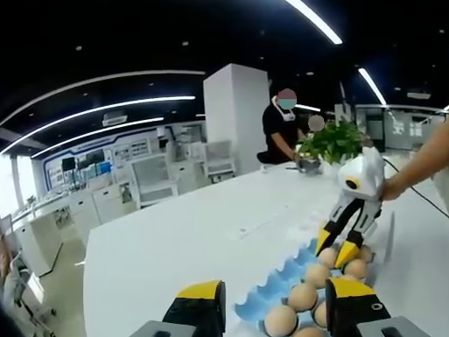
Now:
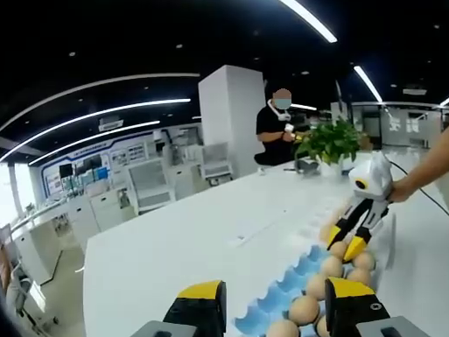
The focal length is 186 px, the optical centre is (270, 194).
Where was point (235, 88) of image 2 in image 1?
[240, 87]
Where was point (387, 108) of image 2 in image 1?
[390, 111]
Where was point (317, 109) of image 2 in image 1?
[321, 111]
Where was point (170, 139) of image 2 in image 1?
[173, 136]
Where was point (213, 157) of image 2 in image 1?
[216, 155]
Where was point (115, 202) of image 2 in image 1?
[117, 196]
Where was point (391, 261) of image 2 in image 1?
[389, 254]
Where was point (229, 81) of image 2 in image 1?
[234, 80]
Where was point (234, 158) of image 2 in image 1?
[237, 156]
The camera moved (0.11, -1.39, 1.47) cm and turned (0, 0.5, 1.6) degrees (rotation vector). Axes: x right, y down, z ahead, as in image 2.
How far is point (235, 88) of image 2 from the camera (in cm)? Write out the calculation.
Same point in image 1: (240, 87)
Lens distortion: too large to triangulate
Estimated depth ≈ 313.7 cm
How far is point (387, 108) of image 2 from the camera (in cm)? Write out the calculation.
Same point in image 1: (390, 111)
Lens distortion: too large to triangulate
Estimated depth ≈ 477.4 cm
